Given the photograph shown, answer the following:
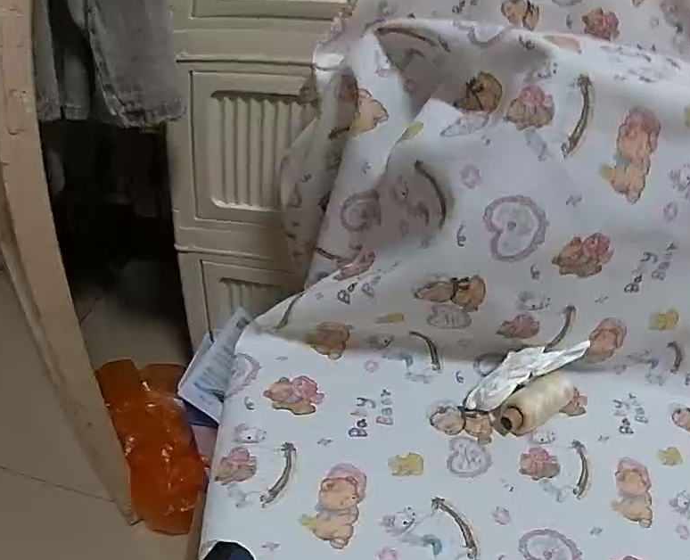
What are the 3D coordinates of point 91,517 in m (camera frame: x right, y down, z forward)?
(-0.385, 0.312, 0.681)

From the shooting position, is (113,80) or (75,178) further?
(75,178)

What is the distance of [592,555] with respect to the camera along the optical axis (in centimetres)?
22.9

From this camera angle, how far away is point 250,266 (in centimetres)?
70.1

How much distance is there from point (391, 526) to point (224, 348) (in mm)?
503

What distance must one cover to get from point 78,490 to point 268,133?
0.571 m

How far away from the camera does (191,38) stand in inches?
21.30

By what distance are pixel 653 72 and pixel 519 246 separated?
0.123m

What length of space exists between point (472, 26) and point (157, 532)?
27.58 inches

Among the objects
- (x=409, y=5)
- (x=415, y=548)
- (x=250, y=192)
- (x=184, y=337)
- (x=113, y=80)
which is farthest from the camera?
(x=184, y=337)

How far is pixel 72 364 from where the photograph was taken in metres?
0.510

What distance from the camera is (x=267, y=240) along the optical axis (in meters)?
0.674

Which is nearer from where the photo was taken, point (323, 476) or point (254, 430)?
point (323, 476)

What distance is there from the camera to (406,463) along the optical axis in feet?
0.910

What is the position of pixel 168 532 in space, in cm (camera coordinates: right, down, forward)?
(-25.4, 32.2, 66.1)

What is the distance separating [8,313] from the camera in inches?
41.42

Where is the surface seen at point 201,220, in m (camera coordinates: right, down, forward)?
(-0.182, -0.078, 0.673)

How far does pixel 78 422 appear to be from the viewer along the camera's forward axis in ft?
1.812

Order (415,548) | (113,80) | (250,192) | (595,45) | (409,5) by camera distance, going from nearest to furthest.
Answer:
(415,548)
(595,45)
(409,5)
(113,80)
(250,192)

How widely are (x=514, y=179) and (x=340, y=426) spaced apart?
6.34 inches

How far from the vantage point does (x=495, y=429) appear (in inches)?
11.77

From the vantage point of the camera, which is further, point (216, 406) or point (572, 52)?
point (216, 406)

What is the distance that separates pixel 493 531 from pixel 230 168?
1.666 feet
